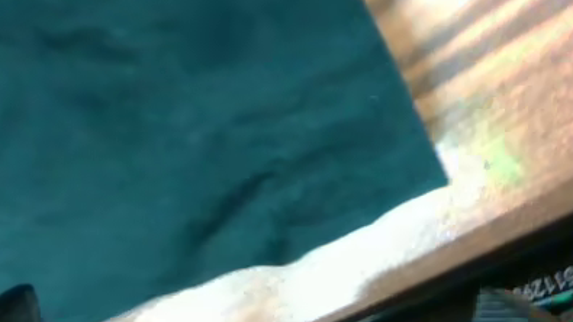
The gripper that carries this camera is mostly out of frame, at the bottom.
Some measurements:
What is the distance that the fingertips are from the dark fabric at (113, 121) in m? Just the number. 0.080
